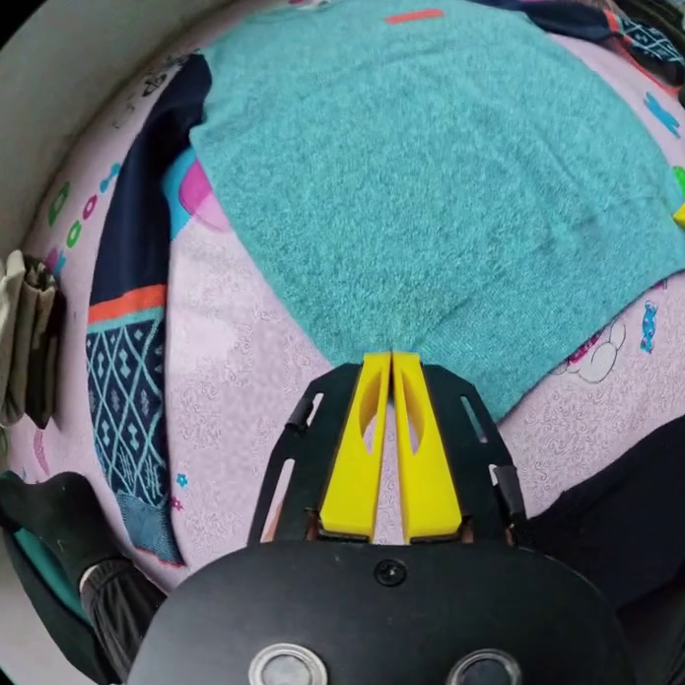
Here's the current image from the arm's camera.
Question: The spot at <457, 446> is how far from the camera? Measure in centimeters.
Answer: Looks like 7.5 cm.

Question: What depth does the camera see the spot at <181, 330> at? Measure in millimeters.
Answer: Looks like 241 mm.

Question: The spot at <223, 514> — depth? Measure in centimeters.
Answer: The camera is 22.1 cm from the spot at <223, 514>.

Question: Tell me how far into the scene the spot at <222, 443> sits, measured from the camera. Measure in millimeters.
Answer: 224 mm or so.

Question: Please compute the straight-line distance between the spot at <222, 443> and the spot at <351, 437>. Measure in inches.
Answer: ~7.4 in

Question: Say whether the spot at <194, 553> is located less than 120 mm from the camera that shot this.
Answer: No

